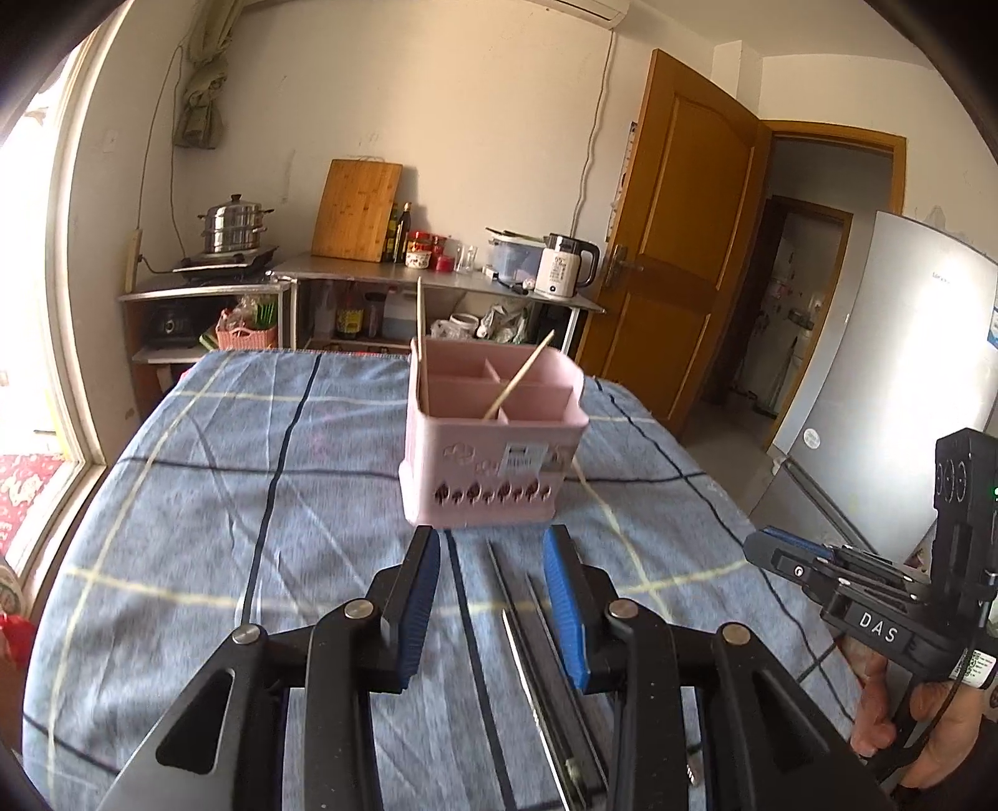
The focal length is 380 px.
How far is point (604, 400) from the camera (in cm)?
64.5
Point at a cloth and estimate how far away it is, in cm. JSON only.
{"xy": [272, 457], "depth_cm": 35.1}
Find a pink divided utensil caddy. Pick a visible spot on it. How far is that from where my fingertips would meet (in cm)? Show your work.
Where the fingertips would meet: pixel (493, 536), depth: about 13.1 cm
Pink divided utensil caddy: pixel (466, 471), depth: about 31.4 cm
Forward = object depth - fingertip depth = 31.4 - 13.1 = 18.3 cm
Right of the fingertips: about -2.3 cm
Down from the fingertips: about -0.6 cm
Distance = sqrt(forward^2 + right^2 + down^2) = sqrt(18.3^2 + (-2.3)^2 + (-0.6)^2) = 18.5 cm
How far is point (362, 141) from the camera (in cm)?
117.6
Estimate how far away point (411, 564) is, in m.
0.103
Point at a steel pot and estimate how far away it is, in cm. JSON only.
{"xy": [234, 226], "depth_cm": 97.7}
